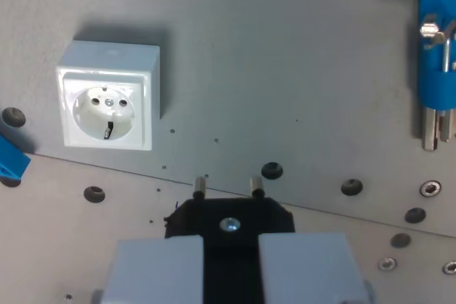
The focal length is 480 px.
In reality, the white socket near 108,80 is seven centimetres wide.
